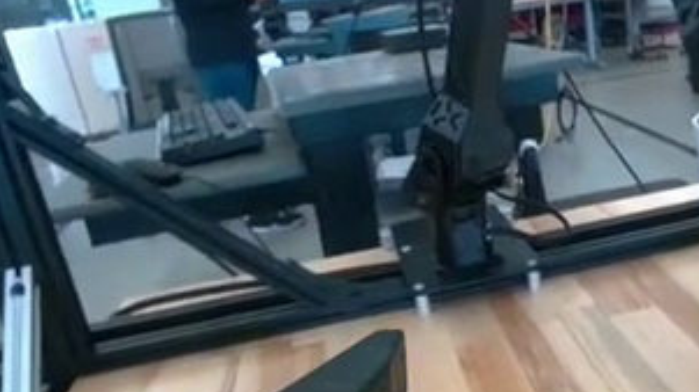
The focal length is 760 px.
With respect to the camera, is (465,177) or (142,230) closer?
(465,177)

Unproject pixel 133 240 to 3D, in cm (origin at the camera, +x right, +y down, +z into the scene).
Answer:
(-28.3, 6.2, 109.3)

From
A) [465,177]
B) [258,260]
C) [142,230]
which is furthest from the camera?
[142,230]

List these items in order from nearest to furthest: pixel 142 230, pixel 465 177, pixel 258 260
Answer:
pixel 465 177
pixel 258 260
pixel 142 230

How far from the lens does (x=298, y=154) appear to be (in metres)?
1.14

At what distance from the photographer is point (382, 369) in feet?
0.29

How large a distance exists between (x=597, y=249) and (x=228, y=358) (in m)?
0.36

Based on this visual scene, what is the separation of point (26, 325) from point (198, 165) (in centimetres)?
54.6

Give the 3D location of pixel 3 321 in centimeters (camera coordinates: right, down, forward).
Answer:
(-27.9, 10.5, 68.4)

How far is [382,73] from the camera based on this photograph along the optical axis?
120.2 cm

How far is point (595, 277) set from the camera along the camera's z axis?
67.9 cm

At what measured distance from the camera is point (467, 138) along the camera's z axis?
0.64m

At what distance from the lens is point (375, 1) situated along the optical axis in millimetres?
1152

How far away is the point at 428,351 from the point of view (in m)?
0.62

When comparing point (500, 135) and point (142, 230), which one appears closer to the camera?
point (500, 135)

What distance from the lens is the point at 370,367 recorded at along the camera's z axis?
0.09 meters

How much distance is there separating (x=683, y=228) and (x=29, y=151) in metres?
0.59

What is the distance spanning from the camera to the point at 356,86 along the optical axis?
3.670 feet

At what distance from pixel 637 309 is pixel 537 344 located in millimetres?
96

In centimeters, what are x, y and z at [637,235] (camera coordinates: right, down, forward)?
(28.9, 3.9, 71.5)

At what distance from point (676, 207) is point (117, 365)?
57.0 centimetres

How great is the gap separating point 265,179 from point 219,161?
140 mm
